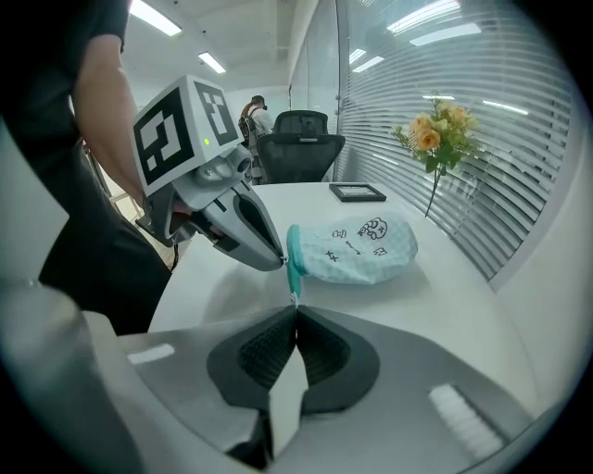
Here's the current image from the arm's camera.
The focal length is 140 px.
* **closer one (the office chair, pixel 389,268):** Pixel 389,268.
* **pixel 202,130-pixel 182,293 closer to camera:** Pixel 202,130.
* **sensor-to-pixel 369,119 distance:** 20.5 inches.
